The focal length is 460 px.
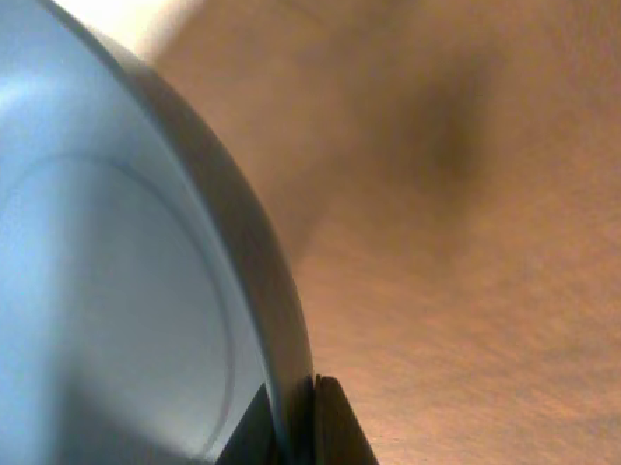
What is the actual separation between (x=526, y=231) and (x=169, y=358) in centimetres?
12.8

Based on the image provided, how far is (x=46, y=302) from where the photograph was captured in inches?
5.66

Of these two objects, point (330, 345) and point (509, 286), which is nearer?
point (509, 286)

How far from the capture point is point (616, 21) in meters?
0.145

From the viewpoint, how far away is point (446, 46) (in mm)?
178

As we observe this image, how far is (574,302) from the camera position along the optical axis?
156 millimetres

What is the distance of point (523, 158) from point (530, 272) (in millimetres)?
41

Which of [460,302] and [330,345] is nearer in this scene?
[460,302]

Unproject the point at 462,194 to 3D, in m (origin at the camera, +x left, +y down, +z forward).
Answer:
(-0.058, -0.014, 0.178)

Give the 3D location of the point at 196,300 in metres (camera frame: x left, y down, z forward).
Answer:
(0.031, 0.019, 0.123)

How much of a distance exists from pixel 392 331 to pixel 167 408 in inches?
4.07

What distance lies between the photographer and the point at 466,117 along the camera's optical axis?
0.175 m

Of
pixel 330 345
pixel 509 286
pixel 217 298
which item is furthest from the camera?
pixel 330 345

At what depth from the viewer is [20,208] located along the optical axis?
0.472 feet

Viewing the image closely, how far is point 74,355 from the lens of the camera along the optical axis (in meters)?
0.142

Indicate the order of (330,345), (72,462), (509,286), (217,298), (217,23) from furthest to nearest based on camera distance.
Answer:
(217,23) → (330,345) → (509,286) → (72,462) → (217,298)

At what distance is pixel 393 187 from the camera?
19.6cm

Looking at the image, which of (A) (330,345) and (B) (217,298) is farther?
(A) (330,345)

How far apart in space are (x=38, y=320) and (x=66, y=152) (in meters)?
0.058

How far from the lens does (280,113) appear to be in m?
0.233

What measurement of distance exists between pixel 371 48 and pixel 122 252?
0.137 metres

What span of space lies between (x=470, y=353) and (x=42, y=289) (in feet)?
0.514

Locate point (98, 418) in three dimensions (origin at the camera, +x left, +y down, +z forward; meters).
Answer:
(0.068, 0.060, 0.141)
